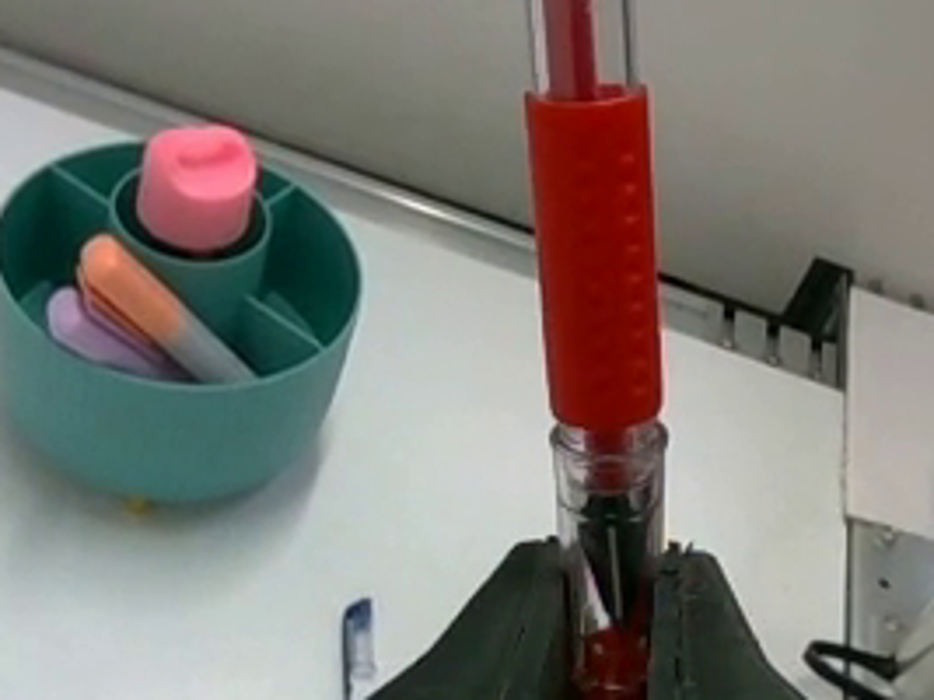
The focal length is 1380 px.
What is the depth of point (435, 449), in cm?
67.6
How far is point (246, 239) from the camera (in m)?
0.558
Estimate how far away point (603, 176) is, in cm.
11.3
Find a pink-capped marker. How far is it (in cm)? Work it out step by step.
Pixel: (201, 166)
Edges: (195, 127), (195, 253)
Apparent span = 253 − 127 = 126 px
Physical span ≈ 4.8 cm
Distance = focal length × physical span / apparent span = 1380 × 4.8 / 126 = 52.6 cm
